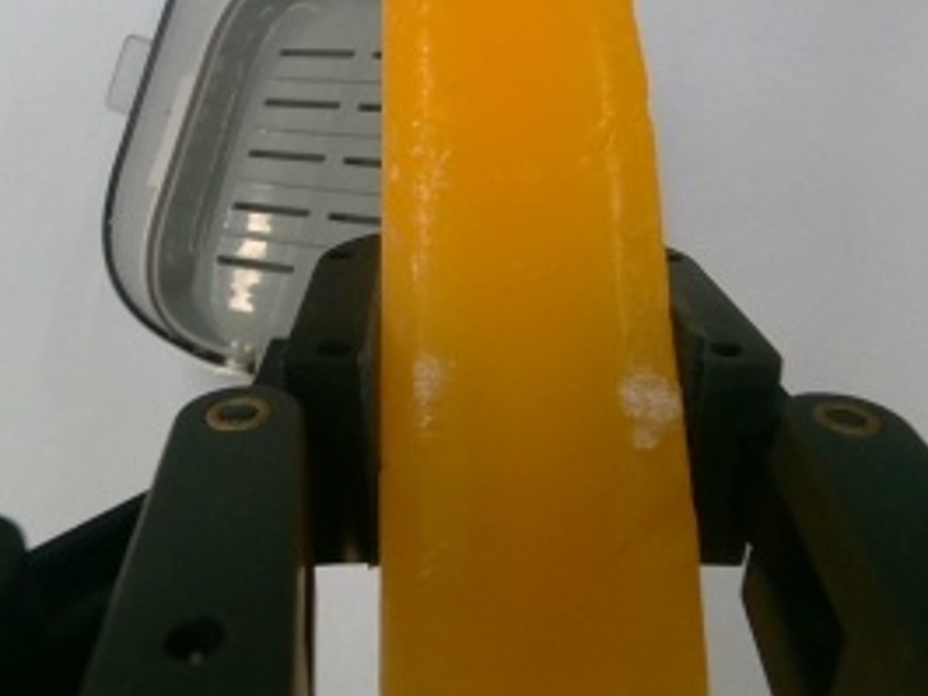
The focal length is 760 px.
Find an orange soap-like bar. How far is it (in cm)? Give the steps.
Location: (537, 519)
Endpoints: (383, 318), (667, 318)
Size in pixels = 667 - 383 = 284 px
True size ≈ 3.3 cm
Depth = focal length * true size / size in pixels = 760 * 3.3 / 284 = 8.8 cm
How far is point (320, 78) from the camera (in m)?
0.219
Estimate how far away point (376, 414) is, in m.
0.085
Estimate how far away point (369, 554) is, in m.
0.085
